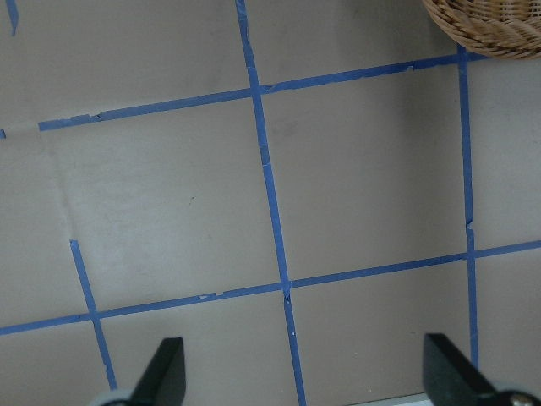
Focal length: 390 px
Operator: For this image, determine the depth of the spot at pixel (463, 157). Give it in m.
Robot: 0.461
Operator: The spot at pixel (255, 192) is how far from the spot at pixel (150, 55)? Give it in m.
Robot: 0.190
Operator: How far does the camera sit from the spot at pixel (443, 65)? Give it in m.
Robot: 0.436
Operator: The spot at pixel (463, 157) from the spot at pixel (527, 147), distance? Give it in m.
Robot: 0.077
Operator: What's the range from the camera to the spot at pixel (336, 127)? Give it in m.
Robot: 0.449
